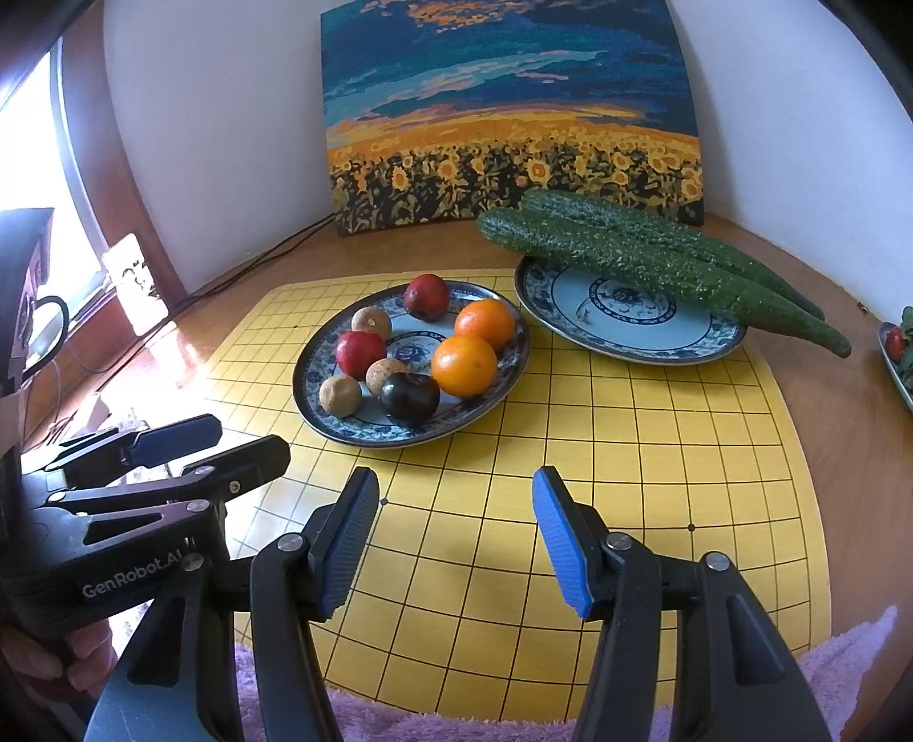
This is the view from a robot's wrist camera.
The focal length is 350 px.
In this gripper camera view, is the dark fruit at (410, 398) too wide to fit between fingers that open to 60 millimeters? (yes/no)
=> no
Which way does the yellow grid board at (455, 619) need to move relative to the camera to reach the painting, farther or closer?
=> farther
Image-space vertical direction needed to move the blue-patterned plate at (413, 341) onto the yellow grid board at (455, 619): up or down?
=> down
